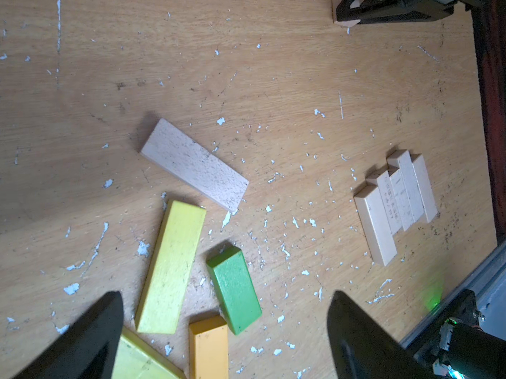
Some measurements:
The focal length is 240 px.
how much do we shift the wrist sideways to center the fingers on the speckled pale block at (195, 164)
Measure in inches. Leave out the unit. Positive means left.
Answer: 0.7
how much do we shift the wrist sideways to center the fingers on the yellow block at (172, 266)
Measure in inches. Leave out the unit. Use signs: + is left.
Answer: 1.4
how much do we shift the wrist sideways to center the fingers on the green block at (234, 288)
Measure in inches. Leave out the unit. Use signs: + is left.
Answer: -0.5
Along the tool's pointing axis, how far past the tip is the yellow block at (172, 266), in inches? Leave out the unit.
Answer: 2.6
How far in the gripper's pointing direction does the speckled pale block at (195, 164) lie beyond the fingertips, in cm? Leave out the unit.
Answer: 10.8
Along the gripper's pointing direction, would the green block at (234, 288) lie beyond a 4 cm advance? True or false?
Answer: True
